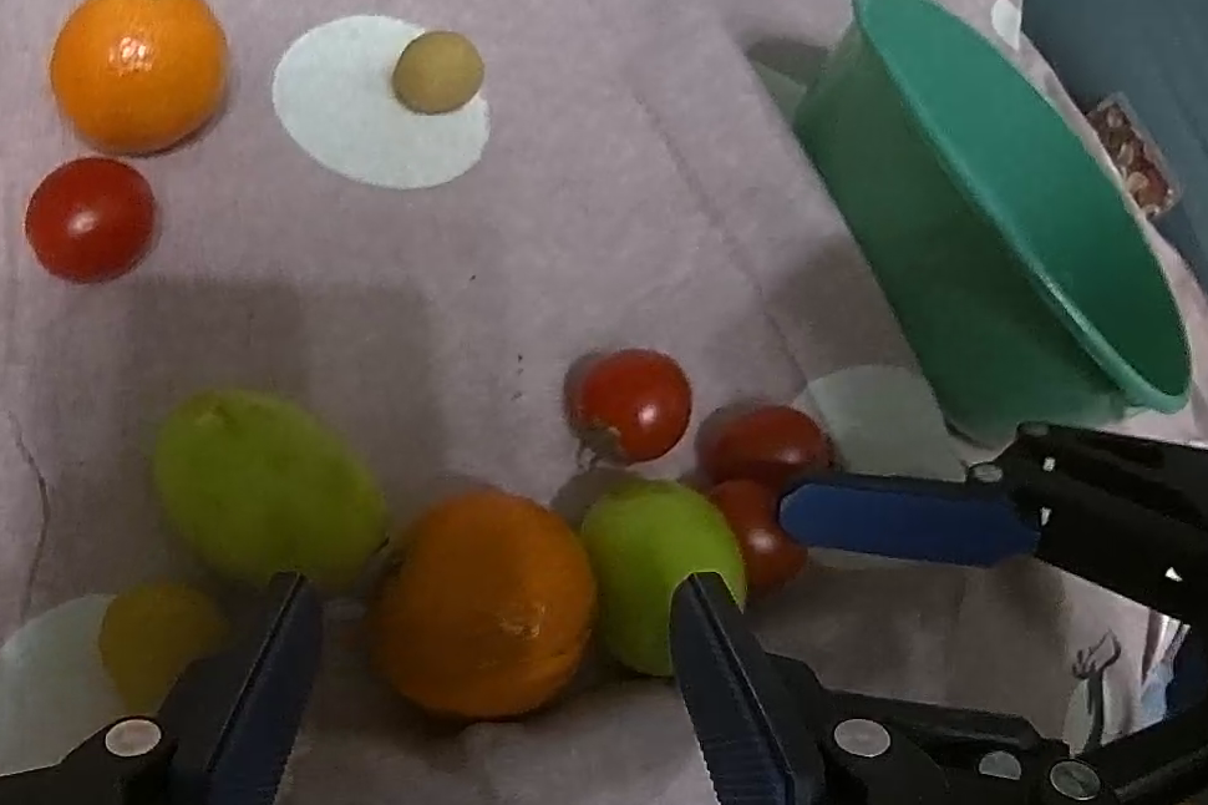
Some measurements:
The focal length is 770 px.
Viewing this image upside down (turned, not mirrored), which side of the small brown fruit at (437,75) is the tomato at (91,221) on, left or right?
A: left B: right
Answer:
B
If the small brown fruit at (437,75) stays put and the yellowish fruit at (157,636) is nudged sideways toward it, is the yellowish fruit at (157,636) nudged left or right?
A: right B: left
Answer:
A
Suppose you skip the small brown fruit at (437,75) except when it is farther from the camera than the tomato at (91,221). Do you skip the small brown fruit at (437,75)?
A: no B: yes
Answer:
A
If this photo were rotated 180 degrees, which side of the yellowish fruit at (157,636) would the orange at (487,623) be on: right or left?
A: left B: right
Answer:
A
